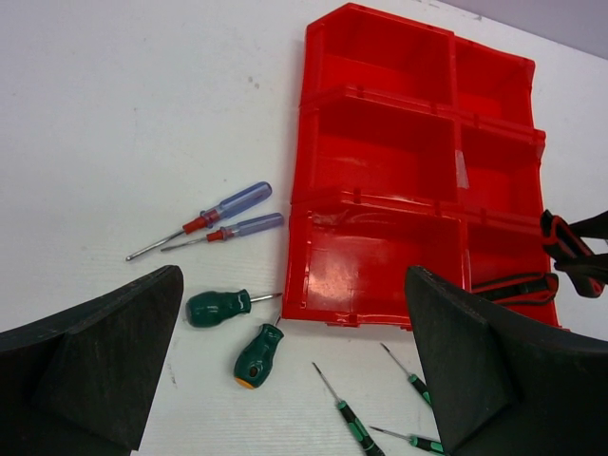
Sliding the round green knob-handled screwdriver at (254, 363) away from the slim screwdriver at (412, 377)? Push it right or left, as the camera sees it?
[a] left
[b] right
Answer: a
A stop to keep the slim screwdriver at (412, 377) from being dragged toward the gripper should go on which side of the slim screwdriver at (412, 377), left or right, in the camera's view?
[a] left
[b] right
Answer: a
